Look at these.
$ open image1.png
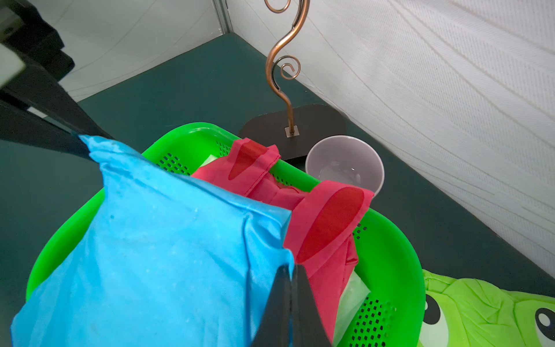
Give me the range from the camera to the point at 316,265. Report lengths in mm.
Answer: 181
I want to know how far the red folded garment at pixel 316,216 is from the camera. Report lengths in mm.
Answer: 194
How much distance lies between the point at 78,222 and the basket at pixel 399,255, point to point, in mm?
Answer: 379
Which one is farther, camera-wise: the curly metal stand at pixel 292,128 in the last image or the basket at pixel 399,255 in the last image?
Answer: curly metal stand
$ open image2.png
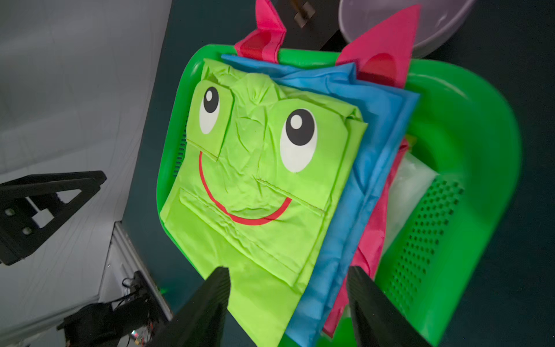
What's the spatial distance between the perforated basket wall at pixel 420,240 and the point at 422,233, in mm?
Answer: 7
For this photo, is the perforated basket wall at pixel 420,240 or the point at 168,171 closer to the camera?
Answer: perforated basket wall at pixel 420,240
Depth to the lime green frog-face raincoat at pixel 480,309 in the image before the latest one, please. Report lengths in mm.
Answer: 234
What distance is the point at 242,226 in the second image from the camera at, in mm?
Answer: 208
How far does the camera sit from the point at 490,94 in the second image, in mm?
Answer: 118
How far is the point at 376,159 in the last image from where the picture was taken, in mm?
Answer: 147
